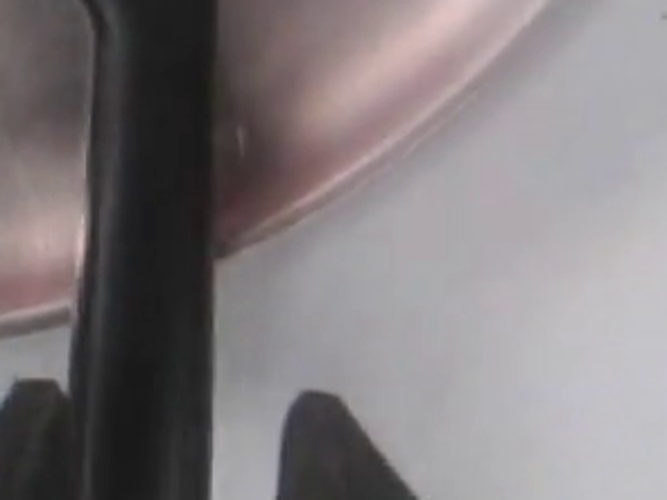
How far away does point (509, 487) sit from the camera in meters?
0.19

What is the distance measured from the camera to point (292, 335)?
17.8 centimetres

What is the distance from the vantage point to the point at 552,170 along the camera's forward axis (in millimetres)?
179

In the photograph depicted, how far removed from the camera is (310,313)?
17.8 cm

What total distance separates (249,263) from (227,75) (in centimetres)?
3.1

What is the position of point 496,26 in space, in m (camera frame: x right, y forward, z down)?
(0.023, 0.167, -0.033)

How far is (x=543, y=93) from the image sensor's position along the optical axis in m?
0.18

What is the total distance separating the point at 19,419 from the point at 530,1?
100mm

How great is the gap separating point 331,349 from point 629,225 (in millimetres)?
51

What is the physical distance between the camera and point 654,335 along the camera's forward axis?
0.619 feet

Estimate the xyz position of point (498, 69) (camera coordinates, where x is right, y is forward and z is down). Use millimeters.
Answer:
(24, 172, -27)

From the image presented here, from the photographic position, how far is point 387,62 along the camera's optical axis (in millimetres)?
164

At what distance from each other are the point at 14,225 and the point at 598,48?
92 mm

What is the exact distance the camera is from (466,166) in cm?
17.8

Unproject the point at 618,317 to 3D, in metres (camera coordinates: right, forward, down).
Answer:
(0.045, 0.187, 0.011)

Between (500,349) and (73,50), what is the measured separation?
0.08 m

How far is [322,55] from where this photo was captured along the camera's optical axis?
0.16 m

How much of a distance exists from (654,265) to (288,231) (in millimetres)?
59
